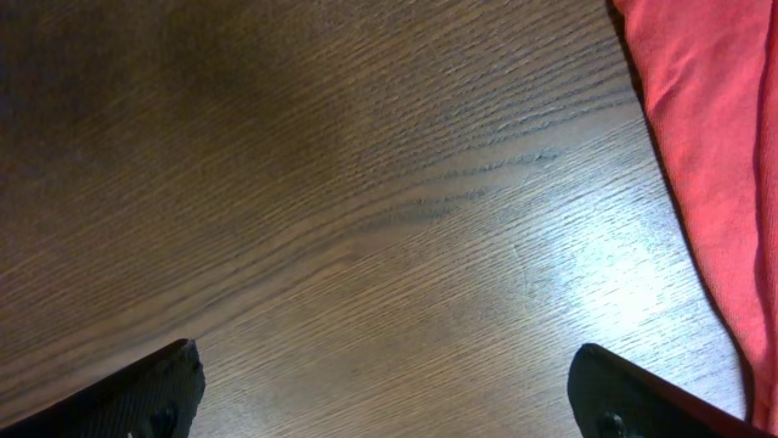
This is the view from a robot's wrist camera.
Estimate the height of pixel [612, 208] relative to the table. 0.00 m
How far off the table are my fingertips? 0.09 m
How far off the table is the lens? 0.17 m
